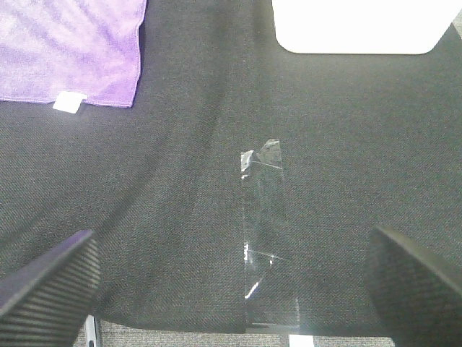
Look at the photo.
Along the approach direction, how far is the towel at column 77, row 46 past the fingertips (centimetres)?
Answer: 39.4 centimetres
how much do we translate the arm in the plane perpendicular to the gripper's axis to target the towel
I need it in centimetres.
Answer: Left: 18.9 centimetres, then up: 4.2 centimetres
